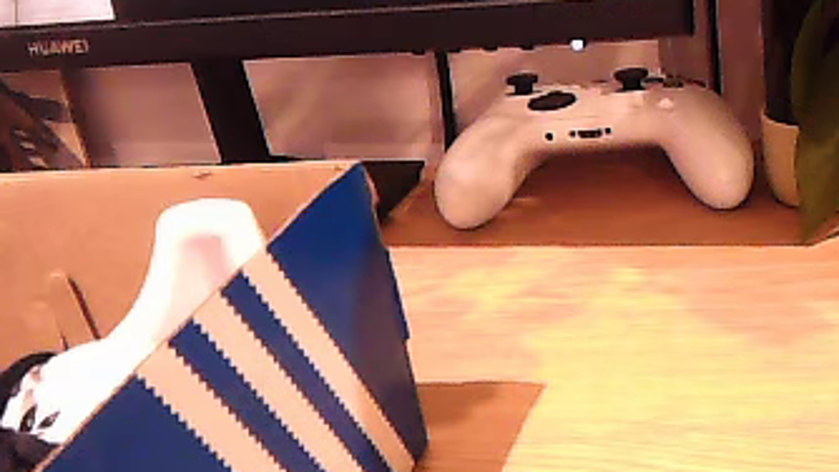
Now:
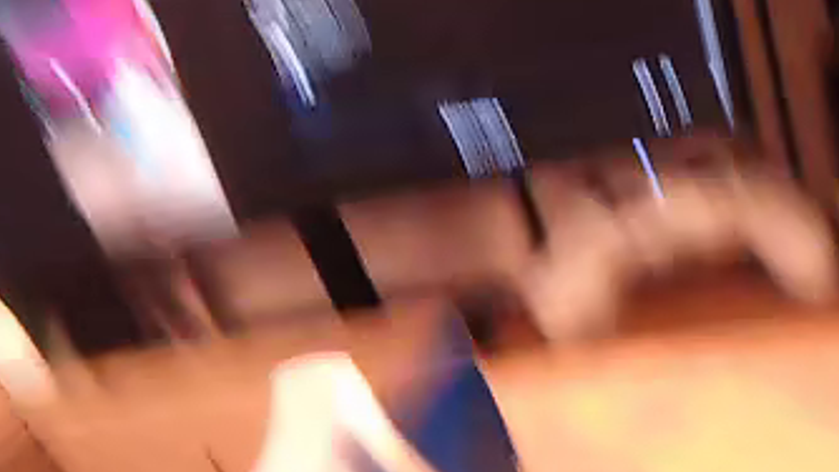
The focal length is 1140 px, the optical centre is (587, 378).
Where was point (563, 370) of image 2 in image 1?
[463, 258]
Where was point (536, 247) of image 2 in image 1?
[448, 130]
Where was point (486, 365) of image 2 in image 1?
[385, 237]
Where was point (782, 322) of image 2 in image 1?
[691, 237]
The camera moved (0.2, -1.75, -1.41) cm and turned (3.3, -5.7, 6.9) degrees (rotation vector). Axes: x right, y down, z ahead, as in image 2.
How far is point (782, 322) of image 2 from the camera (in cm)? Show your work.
Match in image 1: (691, 237)
Lens distortion: small
Without the rotation = (691, 237) rotated by (-3.3, 5.7, -6.9) degrees = (792, 283)
Shift in y = 283 - 322 = -39 px
Pixels from centre = 283 - 378 = -95 px
Depth = (focal length * move down - pixels from centre * move ahead) / shift = (1140 * (-1.75) - (-95) * (-1.41)) / (-39) = (-1995 - 133.95) / (-39) = -2128.95 / (-39) = 54.6 cm
